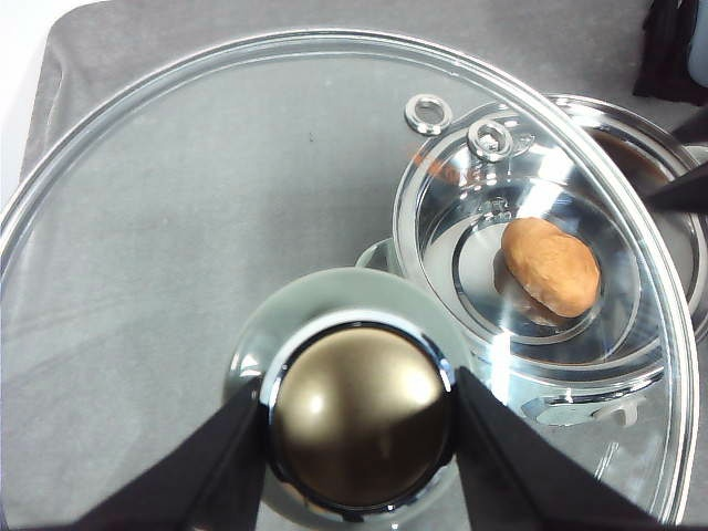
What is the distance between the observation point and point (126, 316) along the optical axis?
0.52m

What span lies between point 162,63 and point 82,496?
1.731 feet

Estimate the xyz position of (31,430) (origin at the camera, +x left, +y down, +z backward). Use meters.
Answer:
(0.321, 0.158, -0.480)

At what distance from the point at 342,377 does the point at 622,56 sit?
26.00 inches

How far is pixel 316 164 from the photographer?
0.59m

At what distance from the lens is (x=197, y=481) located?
78 mm

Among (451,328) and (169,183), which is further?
(169,183)

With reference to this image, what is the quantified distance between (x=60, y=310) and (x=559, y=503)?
0.58 m

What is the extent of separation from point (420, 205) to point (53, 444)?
1.337 feet

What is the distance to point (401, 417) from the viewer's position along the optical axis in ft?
0.35

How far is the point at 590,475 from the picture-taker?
80mm

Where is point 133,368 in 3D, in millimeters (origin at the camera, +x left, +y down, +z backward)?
(232, 103, -499)

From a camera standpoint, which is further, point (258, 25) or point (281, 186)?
point (258, 25)

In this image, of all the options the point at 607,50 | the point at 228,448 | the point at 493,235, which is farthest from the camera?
the point at 607,50

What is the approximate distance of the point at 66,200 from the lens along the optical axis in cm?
59.2

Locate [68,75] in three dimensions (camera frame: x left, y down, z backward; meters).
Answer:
(0.404, -0.255, -0.680)

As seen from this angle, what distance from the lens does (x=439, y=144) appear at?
396 mm

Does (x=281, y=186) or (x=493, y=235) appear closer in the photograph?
(x=493, y=235)

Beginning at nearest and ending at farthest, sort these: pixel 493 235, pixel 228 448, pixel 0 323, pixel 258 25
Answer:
pixel 228 448 → pixel 493 235 → pixel 0 323 → pixel 258 25

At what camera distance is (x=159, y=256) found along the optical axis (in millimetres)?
551

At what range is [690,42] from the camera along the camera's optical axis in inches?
20.27

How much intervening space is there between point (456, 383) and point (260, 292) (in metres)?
0.43

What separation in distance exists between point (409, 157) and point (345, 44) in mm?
420
